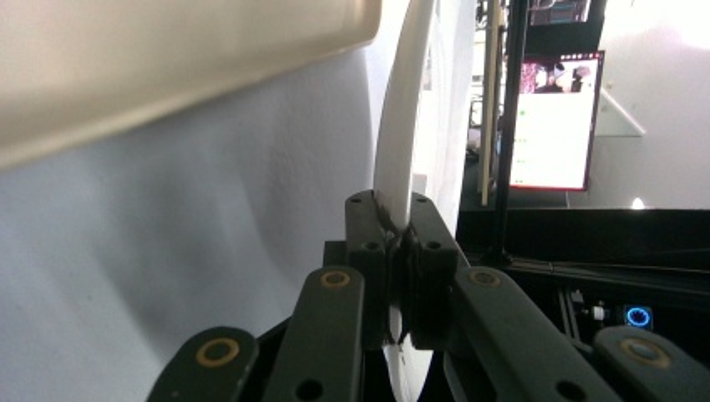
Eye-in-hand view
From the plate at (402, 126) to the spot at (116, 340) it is 3.7 inches.
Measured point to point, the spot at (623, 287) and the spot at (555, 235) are 13.3 inches apart.
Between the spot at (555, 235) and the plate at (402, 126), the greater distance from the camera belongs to the spot at (555, 235).
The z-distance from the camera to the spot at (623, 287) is 43.9 inches.
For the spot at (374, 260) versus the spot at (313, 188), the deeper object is the spot at (313, 188).
